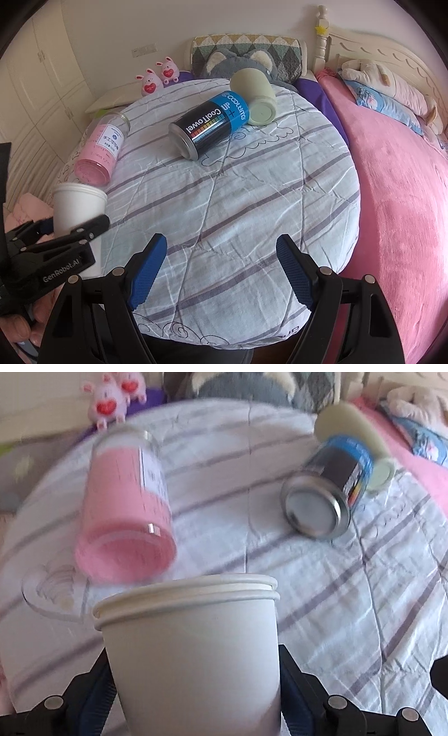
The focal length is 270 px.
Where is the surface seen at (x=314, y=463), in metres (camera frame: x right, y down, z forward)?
(0.080, -0.078, 0.213)

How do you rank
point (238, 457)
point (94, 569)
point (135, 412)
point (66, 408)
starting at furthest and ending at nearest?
1. point (66, 408)
2. point (135, 412)
3. point (238, 457)
4. point (94, 569)

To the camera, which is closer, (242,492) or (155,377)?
(242,492)

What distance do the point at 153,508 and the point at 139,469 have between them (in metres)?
0.039

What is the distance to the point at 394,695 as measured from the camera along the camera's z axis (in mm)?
145

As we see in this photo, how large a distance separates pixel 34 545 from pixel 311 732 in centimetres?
25.0

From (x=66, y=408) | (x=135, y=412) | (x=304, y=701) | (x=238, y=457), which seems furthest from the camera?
(x=66, y=408)

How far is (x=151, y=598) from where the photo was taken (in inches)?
2.86

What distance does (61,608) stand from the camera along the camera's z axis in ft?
0.547

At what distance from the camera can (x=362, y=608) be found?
0.189 metres

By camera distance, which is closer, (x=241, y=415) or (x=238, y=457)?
(x=238, y=457)

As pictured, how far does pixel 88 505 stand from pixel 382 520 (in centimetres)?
28.3

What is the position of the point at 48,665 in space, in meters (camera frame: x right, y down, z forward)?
(-0.118, 0.074, 0.141)

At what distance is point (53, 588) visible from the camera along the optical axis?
0.176 m

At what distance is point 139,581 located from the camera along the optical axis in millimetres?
186

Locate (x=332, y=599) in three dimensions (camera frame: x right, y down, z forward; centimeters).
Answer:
(8.4, 3.3, 19.4)

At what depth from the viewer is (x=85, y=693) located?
7.1 centimetres

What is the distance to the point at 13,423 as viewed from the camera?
1.025m

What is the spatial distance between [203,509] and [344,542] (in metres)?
0.134

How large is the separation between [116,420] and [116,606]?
2.449 ft

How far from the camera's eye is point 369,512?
26.4 centimetres

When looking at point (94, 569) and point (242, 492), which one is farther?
point (242, 492)
